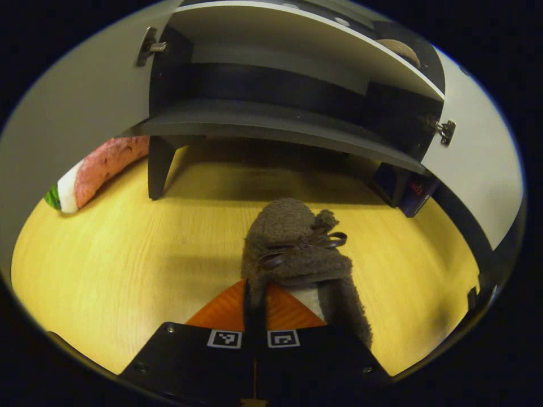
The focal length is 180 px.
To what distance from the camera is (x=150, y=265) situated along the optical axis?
0.487 feet

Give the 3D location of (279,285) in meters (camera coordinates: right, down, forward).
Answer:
(0.007, 0.074, 0.130)

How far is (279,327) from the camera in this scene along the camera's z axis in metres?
0.077

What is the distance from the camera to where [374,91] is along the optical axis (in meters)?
0.343

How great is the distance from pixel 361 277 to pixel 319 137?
0.657 feet

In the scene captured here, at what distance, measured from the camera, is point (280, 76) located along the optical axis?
0.319 meters

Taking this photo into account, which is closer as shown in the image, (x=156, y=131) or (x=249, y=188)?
(x=156, y=131)

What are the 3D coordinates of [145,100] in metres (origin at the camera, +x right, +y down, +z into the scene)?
(-0.112, -0.109, 0.109)

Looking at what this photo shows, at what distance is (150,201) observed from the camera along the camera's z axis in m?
0.213

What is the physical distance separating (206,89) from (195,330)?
449mm

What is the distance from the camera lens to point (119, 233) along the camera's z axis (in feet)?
0.528

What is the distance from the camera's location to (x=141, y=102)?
0.106 meters

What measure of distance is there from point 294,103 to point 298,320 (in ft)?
1.529

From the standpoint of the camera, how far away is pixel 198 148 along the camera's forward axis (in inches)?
13.87

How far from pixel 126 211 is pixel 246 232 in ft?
0.558

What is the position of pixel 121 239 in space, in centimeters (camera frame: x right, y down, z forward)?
(-17.7, 4.9, 15.7)

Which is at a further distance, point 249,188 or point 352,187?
point 352,187

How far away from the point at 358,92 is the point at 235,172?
417 mm

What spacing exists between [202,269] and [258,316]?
0.326 feet

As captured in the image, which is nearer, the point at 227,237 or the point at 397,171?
the point at 227,237

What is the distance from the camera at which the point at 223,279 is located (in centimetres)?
16.1

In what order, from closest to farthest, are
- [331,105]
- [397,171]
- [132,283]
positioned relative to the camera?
[132,283]
[397,171]
[331,105]

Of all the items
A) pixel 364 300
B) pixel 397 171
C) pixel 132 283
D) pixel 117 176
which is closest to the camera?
pixel 132 283
